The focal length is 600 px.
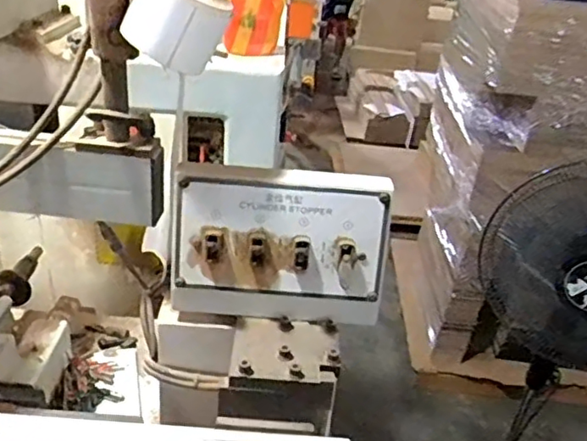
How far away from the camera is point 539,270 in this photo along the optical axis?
3.798 ft

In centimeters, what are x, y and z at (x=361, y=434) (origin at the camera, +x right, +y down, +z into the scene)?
(23.6, 74.6, 207.9)

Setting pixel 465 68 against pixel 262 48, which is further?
pixel 465 68

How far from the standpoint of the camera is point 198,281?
0.648m

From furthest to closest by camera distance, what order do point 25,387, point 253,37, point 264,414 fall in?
point 253,37 > point 25,387 > point 264,414

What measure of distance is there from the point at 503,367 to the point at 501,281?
45.49 inches

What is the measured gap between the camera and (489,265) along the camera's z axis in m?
1.227

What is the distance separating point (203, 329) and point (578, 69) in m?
1.795

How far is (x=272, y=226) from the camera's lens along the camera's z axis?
636 mm

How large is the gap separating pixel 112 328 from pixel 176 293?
62.6 cm

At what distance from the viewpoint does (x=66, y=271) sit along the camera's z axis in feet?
6.250

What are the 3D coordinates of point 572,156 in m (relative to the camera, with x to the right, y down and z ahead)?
(0.921, -0.210, 2.022)

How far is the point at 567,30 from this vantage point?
190.3 centimetres

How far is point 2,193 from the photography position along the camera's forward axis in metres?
0.642

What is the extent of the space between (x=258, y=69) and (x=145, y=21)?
522 millimetres

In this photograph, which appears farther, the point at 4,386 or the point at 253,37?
the point at 253,37

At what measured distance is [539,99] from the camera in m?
2.066

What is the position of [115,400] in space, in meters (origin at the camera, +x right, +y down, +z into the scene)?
(-0.308, 0.312, 1.027)

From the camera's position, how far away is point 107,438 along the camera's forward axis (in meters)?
0.586

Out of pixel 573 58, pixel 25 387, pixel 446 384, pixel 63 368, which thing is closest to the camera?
pixel 25 387

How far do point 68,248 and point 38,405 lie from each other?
3.682 feet

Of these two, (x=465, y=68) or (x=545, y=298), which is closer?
(x=545, y=298)

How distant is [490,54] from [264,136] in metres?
1.344
